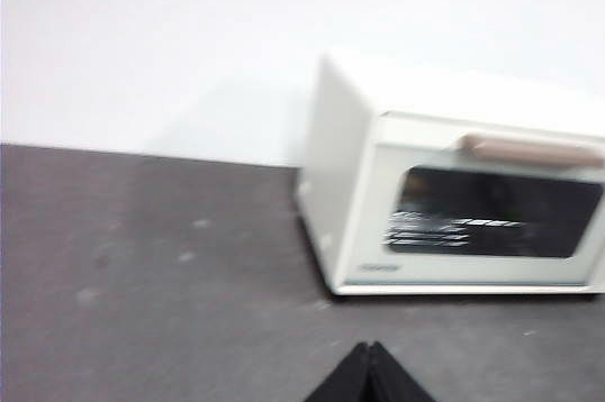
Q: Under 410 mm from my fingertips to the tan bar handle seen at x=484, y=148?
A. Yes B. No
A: A
